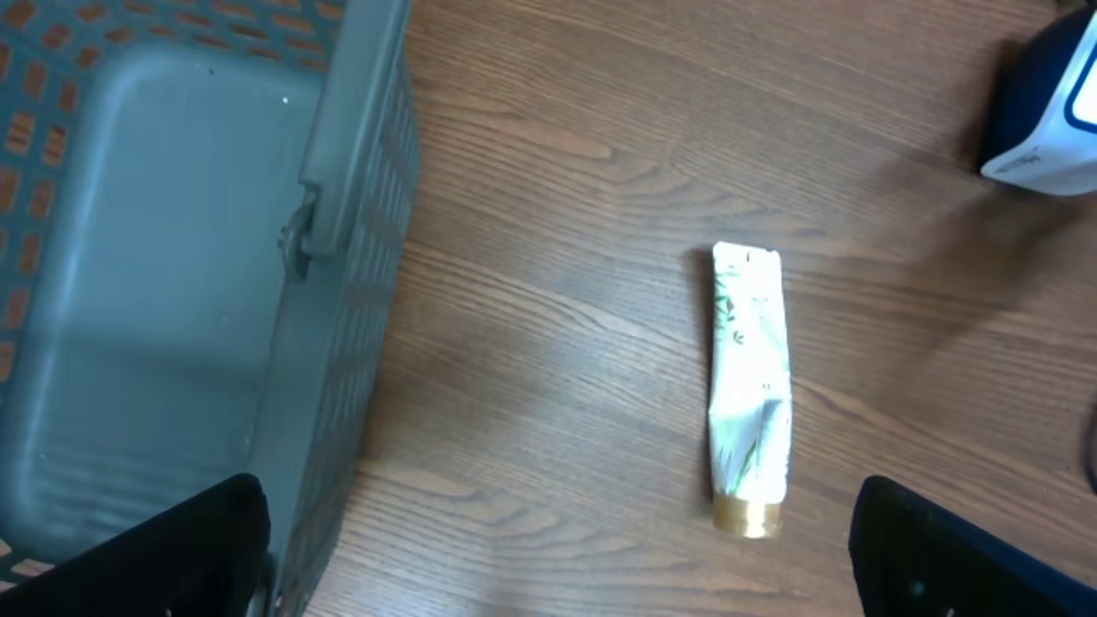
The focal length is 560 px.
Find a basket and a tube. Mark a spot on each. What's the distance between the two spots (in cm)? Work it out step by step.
Basket: pixel (172, 292), depth ≈ 40.0 cm
Tube: pixel (751, 386), depth ≈ 40.2 cm
Difference in the image plane ≈ 42.5 cm
Depth difference = 40.2 − 40.0 = 0.2 cm
Total distance = √(difference in the image plane² + depth difference²) = √(42.5² + 0.2²) = 42.5 cm
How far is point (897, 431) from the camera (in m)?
0.447
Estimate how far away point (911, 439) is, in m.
0.448
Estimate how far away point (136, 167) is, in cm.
40.0
